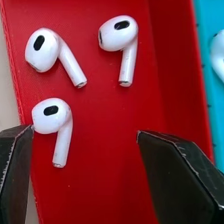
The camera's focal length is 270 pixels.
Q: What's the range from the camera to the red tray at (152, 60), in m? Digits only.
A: 0.149
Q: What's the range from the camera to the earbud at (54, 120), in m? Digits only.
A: 0.119
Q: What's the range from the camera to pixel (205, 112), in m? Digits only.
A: 0.128
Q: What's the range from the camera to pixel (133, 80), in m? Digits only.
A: 0.145
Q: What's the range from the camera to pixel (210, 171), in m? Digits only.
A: 0.072
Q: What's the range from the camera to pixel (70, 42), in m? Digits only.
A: 0.134
